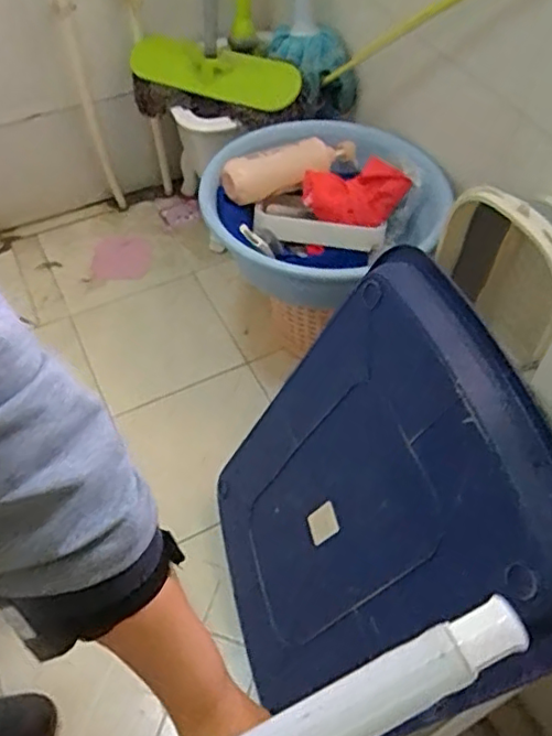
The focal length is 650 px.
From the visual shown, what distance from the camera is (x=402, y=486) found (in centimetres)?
79.3

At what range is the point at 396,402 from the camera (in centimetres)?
78.4

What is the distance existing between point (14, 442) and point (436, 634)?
0.199m

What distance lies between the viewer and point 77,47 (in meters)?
1.730

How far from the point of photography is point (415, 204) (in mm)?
1390

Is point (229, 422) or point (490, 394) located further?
point (229, 422)

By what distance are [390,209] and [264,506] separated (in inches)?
28.02

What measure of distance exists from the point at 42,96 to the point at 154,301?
0.646m

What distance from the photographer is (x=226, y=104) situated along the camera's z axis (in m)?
1.645

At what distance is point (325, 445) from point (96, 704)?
1.825 feet

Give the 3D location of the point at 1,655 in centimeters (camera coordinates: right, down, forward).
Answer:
(-44.7, 46.7, 108.8)

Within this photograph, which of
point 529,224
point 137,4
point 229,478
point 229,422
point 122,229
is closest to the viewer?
point 529,224

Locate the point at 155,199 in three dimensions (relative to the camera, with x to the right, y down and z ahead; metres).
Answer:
(-0.375, -0.527, 2.033)

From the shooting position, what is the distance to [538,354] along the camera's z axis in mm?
1075

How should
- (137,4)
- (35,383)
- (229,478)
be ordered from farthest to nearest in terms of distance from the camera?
1. (137,4)
2. (229,478)
3. (35,383)

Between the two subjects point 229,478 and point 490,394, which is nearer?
point 490,394

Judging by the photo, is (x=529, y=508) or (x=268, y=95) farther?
(x=268, y=95)

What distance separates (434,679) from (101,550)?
169 mm

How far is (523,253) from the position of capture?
1003mm

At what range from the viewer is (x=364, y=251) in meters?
1.268

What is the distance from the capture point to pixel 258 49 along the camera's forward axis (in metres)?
1.746

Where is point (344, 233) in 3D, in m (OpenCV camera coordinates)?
(0.136, -0.269, 1.287)

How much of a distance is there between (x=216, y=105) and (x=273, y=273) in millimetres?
757
